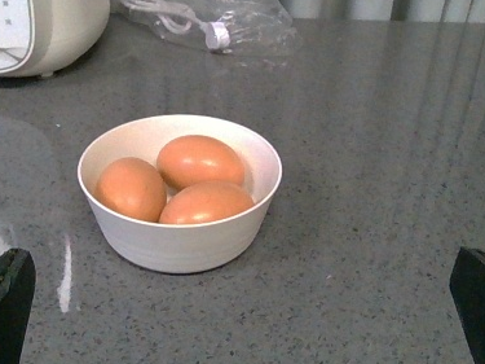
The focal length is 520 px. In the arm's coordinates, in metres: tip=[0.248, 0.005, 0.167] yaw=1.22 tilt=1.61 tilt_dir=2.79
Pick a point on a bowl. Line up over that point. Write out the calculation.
Bowl: at (159, 248)
Where the gripper would land: below the image
Error right in the image ≈ -0.026 m
Error up in the image ≈ 0.135 m
Image right, in the arm's axes = (cos(yaw), sin(yaw)) = (cos(1.22), sin(1.22)) = (0.344, 0.939)
Image up, in the arm's axes = (-sin(yaw), cos(yaw)) = (-0.939, 0.344)
Move = error right × image right + error up × image up = -0.026 × (0.344, 0.939) + 0.135 × (-0.939, 0.344) = (-0.136, 0.022) m
Target = tip + move = (0.248, 0.005) + (-0.136, 0.022) = (0.112, 0.027) m
Length of the move = √((-0.136)² + 0.022²) = 0.138 m
Already lined up (within 0.02 m)? 0.138 ≥ 0.02, so no
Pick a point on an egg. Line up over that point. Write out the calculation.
Egg: at (131, 189)
Where the gripper would land: below the image
Error right in the image ≈ -0.043 m
Error up in the image ≈ 0.167 m
Image right, in the arm's axes = (cos(yaw), sin(yaw)) = (cos(1.22), sin(1.22)) = (0.344, 0.939)
Image up, in the arm's axes = (-sin(yaw), cos(yaw)) = (-0.939, 0.344)
Move = error right × image right + error up × image up = -0.043 × (0.344, 0.939) + 0.167 × (-0.939, 0.344) = (-0.172, 0.017) m
Target = tip + move = (0.248, 0.005) + (-0.172, 0.017) = (0.076, 0.022) m
Length of the move = √((-0.172)² + 0.017²) = 0.173 m
Already lined up (within 0.02 m)? 0.173 ≥ 0.02, so no
